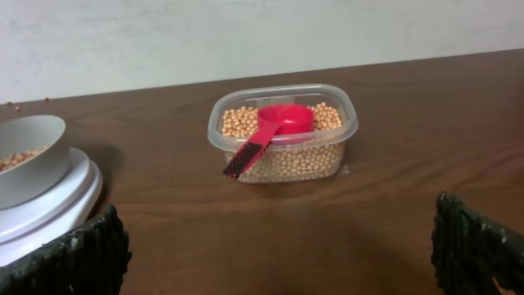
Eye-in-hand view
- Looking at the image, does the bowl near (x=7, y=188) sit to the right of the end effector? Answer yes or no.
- no
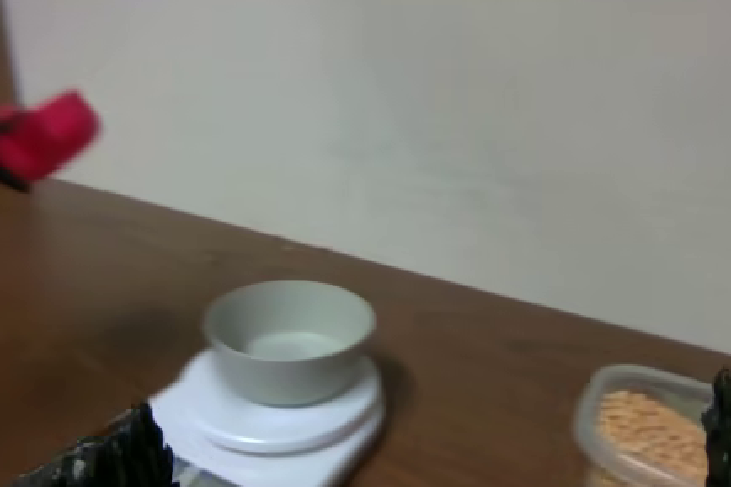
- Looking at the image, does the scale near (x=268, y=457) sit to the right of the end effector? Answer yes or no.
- no
